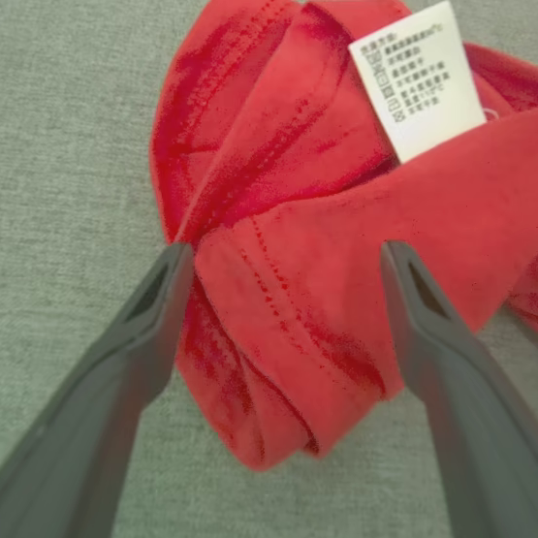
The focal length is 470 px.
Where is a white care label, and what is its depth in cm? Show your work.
Position in the image: (417, 79)
Opposite edges: (395, 21), (451, 138)
Size in the image = sqrt((451 - 395)^2 + (138 - 21)^2) = 130 px
Physical size: about 3.3 cm
Distance = focal length * physical size / size in the image = 470 * 3.3 / 130 = 11.9 cm
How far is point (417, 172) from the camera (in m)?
0.119
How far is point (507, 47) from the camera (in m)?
0.198
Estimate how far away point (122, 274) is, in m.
0.131
